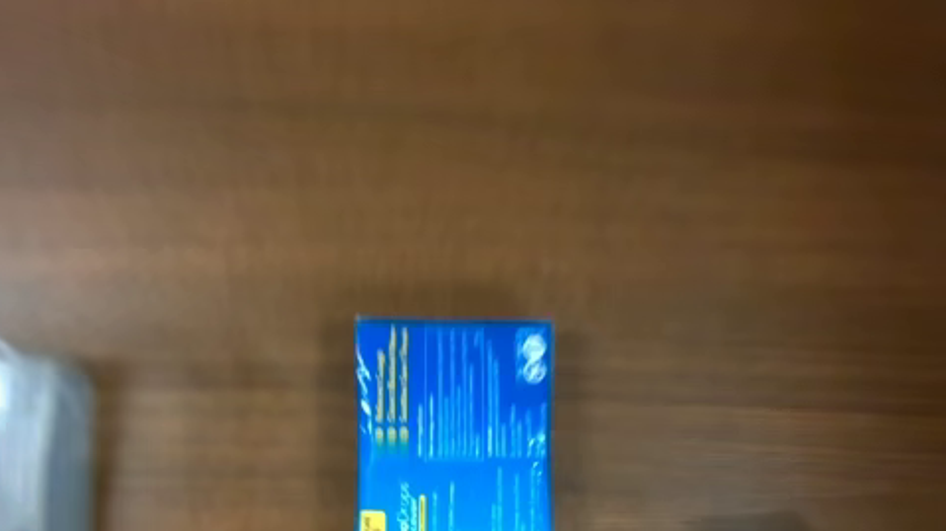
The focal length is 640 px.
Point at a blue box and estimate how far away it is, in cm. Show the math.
Pixel: (453, 378)
Edges: (360, 457), (548, 457)
Span in the image = 548 - 360 = 188 px
Real span: about 7.6 cm
Depth = focal length * real span / span in the image = 640 * 7.6 / 188 = 25.9 cm
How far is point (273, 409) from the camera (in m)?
0.289
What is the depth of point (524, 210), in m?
0.302
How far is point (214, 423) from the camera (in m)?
0.288
